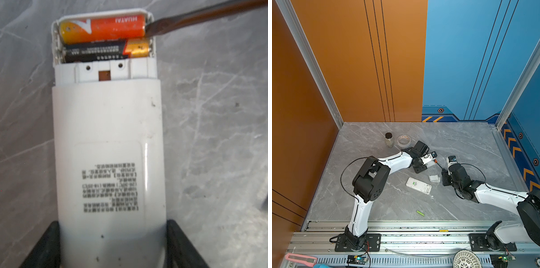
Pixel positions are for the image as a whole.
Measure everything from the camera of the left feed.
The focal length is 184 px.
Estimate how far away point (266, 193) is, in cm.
8.9
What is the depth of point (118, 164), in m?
0.084
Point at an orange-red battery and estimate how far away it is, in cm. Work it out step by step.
Position in the image: (102, 29)
Edges: (60, 32), (145, 25)
Size in the image = √((145 - 60)² + (32 - 25)²) = 85 px
Physical size ≈ 4.2 cm
Distance = focal length · physical size / size in the image = 184 · 4.2 / 85 = 9.1 cm
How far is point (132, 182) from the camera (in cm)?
8.4
